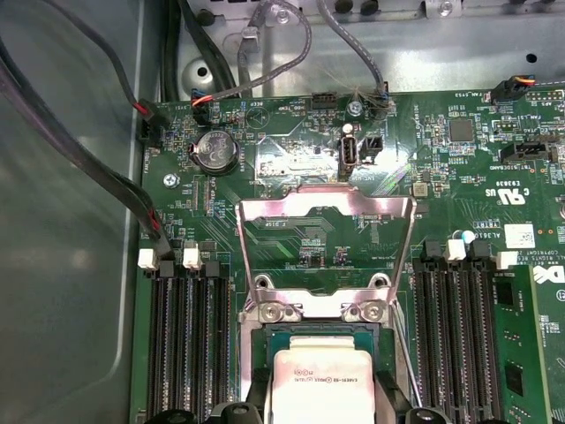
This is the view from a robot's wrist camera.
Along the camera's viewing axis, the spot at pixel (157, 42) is 204 mm out.
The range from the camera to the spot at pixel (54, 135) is 99 mm.
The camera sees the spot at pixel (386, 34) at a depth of 200 mm.
